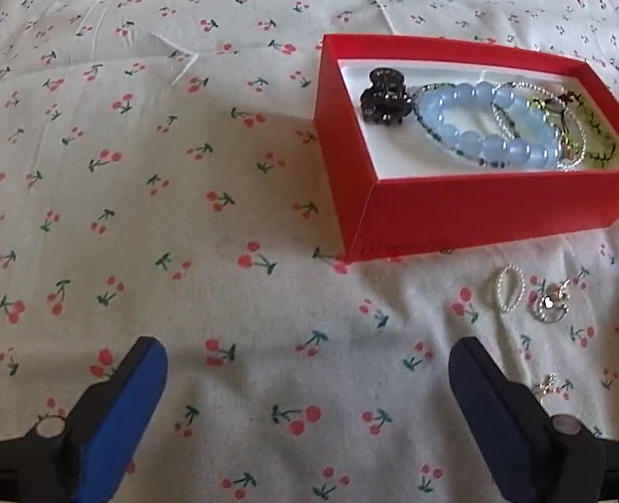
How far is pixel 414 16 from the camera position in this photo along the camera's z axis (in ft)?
0.875

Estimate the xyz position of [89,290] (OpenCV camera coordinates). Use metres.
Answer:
(-0.094, 0.017, 0.155)

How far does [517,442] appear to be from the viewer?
0.231 ft

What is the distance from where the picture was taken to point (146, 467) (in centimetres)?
13.0

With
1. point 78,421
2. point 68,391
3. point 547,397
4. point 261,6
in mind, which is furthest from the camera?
point 261,6

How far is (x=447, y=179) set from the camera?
5.32 inches

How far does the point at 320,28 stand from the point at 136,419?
0.860 ft

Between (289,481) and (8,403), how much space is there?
12.3cm

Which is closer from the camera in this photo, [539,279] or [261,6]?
[539,279]

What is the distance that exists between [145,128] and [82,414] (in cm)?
16.2

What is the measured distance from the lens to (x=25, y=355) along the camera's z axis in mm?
139

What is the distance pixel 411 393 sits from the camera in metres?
0.156

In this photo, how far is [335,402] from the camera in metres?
0.149

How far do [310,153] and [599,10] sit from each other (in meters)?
0.452

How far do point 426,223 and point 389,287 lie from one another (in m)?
0.033

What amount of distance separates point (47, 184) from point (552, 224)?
26.6 centimetres

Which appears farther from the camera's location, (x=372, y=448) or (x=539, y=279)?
(x=539, y=279)

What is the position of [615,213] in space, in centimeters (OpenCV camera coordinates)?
(17.9, -2.0, 18.7)

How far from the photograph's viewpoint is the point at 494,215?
16.4 cm

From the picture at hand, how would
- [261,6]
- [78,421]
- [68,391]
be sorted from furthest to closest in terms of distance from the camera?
[261,6] → [68,391] → [78,421]

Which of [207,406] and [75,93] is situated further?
[75,93]

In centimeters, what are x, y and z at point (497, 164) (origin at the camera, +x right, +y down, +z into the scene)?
(8.2, -3.7, 16.0)

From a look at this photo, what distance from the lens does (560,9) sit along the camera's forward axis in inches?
12.66
